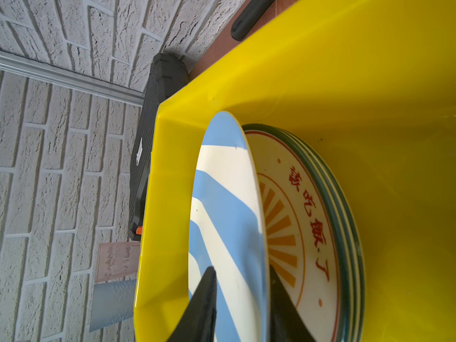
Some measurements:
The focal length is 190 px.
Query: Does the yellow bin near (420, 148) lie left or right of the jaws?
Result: I'm going with right.
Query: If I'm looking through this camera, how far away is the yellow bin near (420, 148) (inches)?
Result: About 4.0 in.
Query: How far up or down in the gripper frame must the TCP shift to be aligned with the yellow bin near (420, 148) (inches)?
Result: Moving 2.0 in up aligns it.
